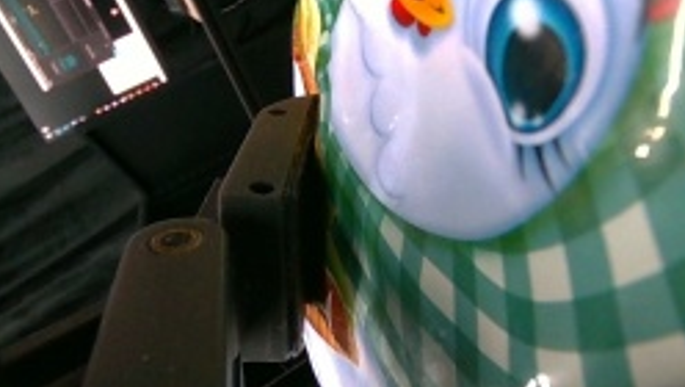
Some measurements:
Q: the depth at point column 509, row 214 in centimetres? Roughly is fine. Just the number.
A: 6
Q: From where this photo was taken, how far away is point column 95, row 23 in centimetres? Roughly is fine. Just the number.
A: 165
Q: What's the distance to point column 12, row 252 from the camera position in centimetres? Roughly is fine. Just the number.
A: 205
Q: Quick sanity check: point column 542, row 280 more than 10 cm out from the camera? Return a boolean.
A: False
